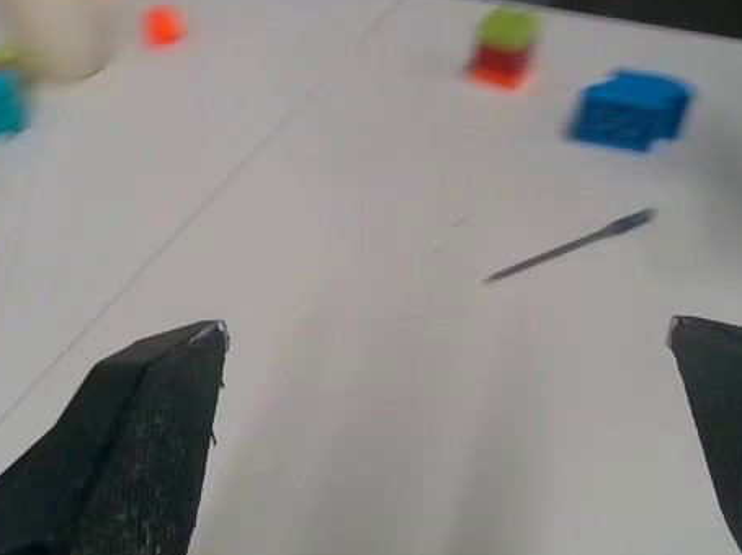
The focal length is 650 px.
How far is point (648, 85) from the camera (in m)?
0.366
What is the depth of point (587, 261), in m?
0.311
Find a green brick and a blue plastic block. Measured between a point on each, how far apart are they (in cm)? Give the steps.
Green brick: at (507, 30), depth ≈ 41.2 cm
Blue plastic block: at (631, 111), depth ≈ 35.6 cm
Offset in the image plane ≈ 9.0 cm
Depth offset = 41.2 − 35.6 = 5.6 cm
Straight-line distance = √(offset in the image plane² + depth offset²) = √(9.0² + 5.6²) = 10.6 cm
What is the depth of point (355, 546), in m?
0.216
